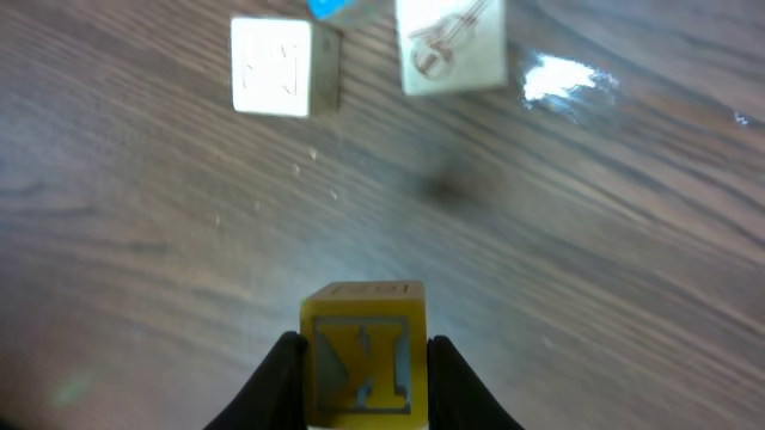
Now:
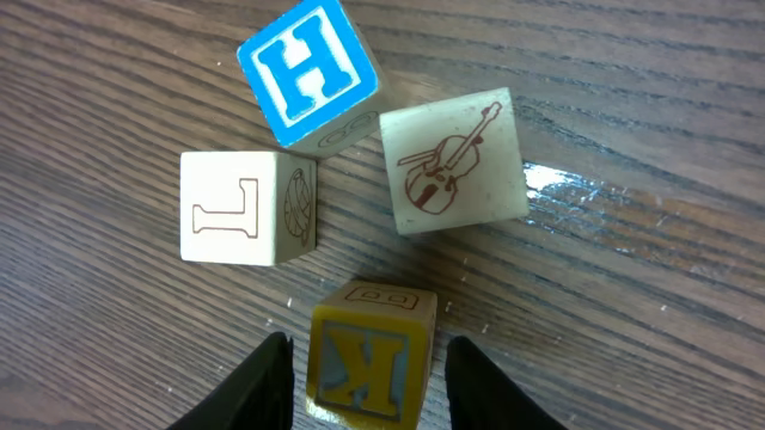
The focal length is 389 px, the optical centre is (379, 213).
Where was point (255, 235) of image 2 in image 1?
[294, 92]
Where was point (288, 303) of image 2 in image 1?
[313, 156]
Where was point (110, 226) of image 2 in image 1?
[160, 86]
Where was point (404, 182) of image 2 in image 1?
[411, 51]
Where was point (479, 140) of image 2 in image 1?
[473, 19]
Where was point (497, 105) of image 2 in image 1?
out of view
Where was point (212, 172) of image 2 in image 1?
[258, 37]
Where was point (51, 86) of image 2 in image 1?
out of view
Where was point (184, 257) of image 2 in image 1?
[236, 108]
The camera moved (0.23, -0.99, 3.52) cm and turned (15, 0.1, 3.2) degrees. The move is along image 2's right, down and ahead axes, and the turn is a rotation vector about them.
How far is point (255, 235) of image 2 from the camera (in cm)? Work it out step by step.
Same point in image 1: (294, 92)
Lens distortion: small
Without the rotation = (294, 92) rotated by (-15, -0.1, -3.2) degrees = (293, 202)
Shift in x = 293 - 255 = 38 px
Pixels from centre = 293 - 379 = -86 px
Depth = (focal length * move right - pixels from centre * move ahead) / shift = (389 * 0.23 - (-86) * 3.52) / 38 = (89.47 - (-302.72)) / 38 = 392.19 / 38 = 10.3 cm
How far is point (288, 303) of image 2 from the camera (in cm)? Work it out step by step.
Same point in image 1: (313, 156)
Lens distortion: small
Without the rotation = (313, 156) rotated by (-15, -0.1, -3.2) degrees = (312, 262)
Shift in y = 262 - 303 = -41 px
Pixels from centre = 262 - 213 = 49 px
Depth = (focal length * move down - pixels from centre * move ahead) / shift = (389 * (-0.99) - 49 * 3.52) / (-41) = (-385.11 - 172.48) / (-41) = -557.59 / (-41) = 13.6 cm
